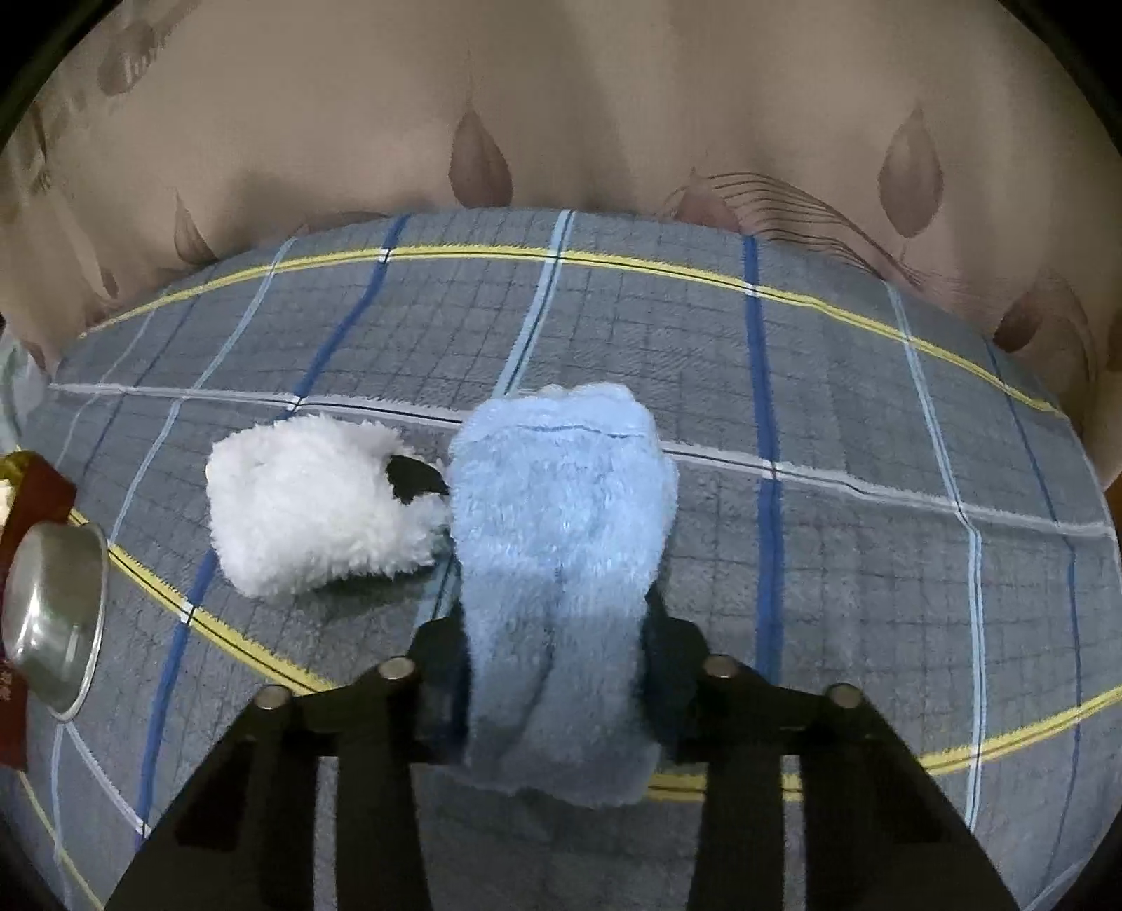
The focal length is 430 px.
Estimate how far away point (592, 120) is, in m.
0.170
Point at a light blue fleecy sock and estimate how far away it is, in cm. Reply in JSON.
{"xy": [562, 561], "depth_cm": 9.9}
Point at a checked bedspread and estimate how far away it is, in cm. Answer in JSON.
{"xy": [877, 421], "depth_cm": 15.4}
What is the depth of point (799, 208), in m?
0.191
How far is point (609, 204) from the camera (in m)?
0.213
